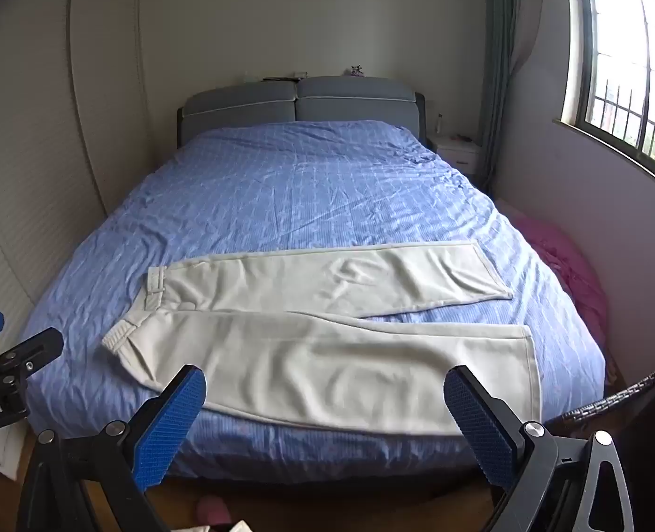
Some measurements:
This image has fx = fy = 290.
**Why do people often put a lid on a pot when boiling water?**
A lid traps heat, so the water boils faster.

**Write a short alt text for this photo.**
A pair of trousers lies spread out on a bed, with black gripper arms in the foreground.

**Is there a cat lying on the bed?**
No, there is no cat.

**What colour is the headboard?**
The headboard is grey.

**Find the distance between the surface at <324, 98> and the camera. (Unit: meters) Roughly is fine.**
1.82 m

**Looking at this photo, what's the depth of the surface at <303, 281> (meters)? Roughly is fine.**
0.67 m

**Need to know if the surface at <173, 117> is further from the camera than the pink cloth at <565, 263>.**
yes

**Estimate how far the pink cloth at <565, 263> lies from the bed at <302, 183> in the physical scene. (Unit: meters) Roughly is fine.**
1.37 m

